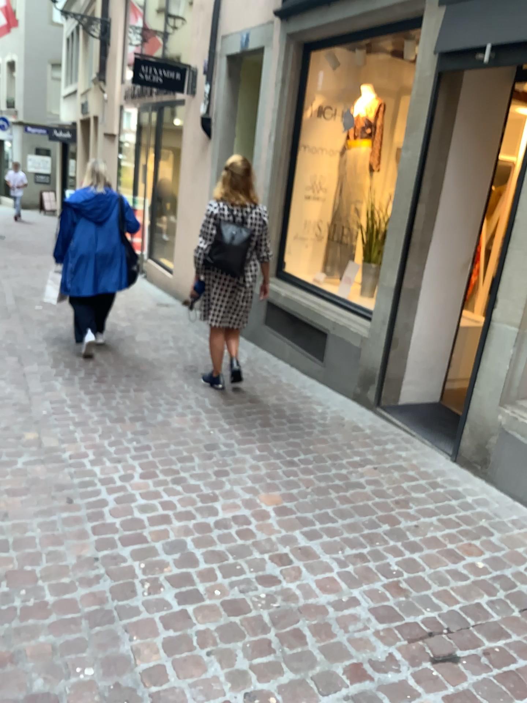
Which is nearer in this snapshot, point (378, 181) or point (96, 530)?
point (96, 530)

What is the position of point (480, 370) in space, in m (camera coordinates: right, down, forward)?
(1.17, 0.14, 3.17)

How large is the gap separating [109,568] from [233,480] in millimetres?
877

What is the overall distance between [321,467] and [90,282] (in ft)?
8.58

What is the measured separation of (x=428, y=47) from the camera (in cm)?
326

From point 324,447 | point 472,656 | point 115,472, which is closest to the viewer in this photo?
point 472,656

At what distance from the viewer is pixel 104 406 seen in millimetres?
3809

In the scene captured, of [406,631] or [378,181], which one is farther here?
[378,181]

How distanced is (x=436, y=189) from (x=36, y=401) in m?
2.86

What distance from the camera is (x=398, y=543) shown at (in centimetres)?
252

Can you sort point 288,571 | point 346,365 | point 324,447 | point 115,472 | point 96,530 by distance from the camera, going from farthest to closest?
1. point 346,365
2. point 324,447
3. point 115,472
4. point 96,530
5. point 288,571

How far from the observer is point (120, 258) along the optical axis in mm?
4855

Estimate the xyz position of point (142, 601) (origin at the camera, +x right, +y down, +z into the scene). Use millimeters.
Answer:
(-415, 892, 2049)

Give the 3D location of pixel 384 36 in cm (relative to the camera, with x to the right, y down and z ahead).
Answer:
(84, -212, 407)

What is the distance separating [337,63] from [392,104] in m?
0.85

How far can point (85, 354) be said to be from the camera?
4.88 metres

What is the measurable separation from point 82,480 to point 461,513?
1809 millimetres

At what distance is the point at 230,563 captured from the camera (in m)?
2.30

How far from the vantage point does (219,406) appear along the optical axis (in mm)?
3945

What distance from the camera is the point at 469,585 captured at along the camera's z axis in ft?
7.49

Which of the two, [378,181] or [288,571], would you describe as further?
[378,181]

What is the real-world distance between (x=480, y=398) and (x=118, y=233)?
3090mm

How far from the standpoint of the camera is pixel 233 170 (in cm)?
397
